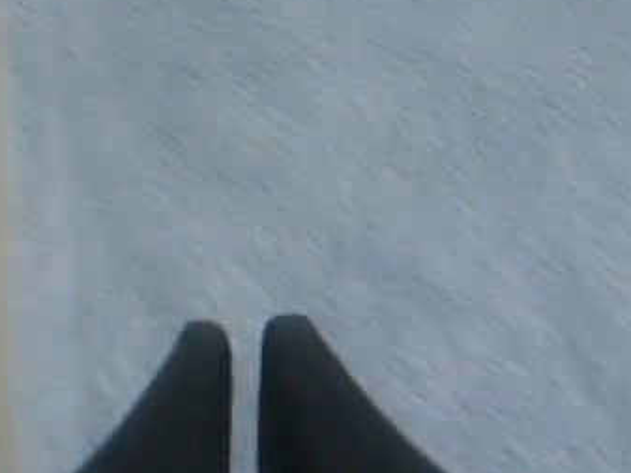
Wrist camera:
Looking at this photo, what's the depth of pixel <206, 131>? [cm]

About 27.2 centimetres

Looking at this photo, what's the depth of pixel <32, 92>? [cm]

About 27.1 centimetres

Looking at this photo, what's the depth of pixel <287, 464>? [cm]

About 9.0 centimetres

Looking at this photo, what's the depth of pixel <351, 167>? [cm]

About 27.4 centimetres

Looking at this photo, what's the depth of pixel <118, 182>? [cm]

About 27.0 centimetres

